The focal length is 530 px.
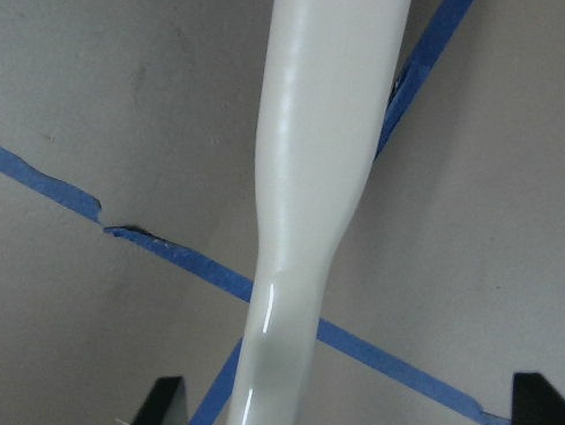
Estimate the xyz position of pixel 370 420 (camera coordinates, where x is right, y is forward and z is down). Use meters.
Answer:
(0.041, 0.251, 0.097)

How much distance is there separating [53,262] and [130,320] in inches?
1.64

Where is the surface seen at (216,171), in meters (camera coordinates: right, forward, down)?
(-0.027, 0.220, -0.017)

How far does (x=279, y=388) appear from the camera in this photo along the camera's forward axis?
17.3 centimetres

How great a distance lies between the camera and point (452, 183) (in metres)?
0.214

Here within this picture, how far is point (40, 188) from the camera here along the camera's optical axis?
0.750 ft

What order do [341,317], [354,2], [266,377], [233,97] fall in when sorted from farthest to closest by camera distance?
1. [341,317]
2. [233,97]
3. [266,377]
4. [354,2]

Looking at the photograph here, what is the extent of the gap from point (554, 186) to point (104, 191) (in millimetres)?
185

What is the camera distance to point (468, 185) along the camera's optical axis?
0.702 feet

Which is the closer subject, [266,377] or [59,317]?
[266,377]

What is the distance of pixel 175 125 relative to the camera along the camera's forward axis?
21.6cm

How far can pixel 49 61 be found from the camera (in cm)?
21.2

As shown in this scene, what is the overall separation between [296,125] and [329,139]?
0.011 m

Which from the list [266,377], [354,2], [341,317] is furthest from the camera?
[341,317]

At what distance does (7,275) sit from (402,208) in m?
0.175

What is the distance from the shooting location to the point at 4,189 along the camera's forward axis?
230 millimetres

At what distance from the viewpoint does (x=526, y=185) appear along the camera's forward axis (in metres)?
0.212

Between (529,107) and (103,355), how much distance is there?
21.3 centimetres

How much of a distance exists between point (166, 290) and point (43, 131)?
0.274 ft

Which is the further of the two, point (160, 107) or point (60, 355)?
point (60, 355)

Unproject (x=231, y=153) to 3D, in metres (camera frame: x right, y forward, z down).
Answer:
(-0.021, 0.218, -0.024)

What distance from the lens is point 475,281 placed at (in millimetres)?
226

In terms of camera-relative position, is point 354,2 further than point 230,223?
No
